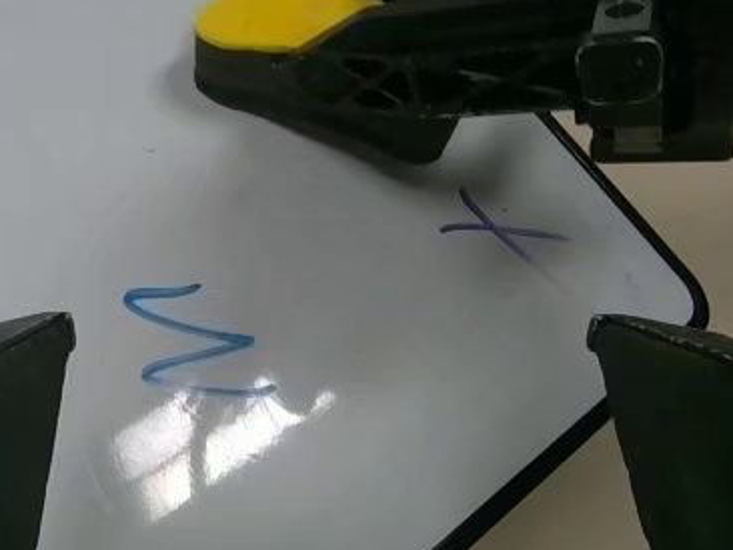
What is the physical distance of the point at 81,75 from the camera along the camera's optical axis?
191 mm

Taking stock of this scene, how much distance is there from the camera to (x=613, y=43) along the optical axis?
0.133 m

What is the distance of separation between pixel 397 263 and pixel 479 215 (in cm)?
3.1

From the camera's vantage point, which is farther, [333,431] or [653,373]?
[333,431]

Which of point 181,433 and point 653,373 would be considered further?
point 181,433

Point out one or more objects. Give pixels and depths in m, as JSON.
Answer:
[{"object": "cross", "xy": [499, 229], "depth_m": 0.221}]

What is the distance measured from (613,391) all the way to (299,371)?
0.089 meters

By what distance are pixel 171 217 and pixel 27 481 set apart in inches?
4.31

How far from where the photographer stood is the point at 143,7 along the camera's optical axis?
209 mm

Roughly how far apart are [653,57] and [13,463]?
0.114 metres

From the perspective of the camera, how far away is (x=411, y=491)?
17.9 centimetres

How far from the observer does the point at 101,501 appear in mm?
150

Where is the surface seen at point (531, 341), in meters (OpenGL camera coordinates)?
(0.042, -0.017, -0.210)

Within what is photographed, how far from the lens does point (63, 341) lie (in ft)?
0.322

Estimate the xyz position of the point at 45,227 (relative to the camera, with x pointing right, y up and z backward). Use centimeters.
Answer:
(-7.2, 1.1, -16.9)

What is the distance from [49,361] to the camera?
91 millimetres

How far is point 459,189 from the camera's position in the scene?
0.726 ft
